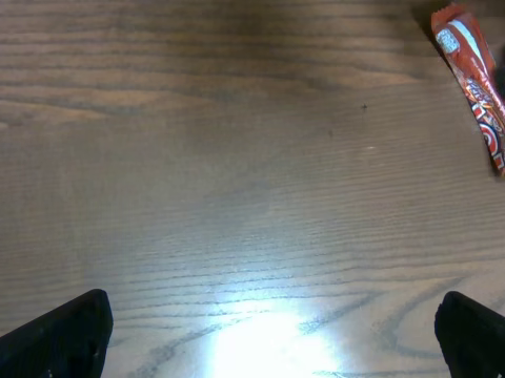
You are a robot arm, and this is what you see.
(1) Give the end-effector-frame move to the bar at (484, 100), all three parts. Roughly is fine.
Solution: 190 mm right, 11 mm up, 238 mm forward
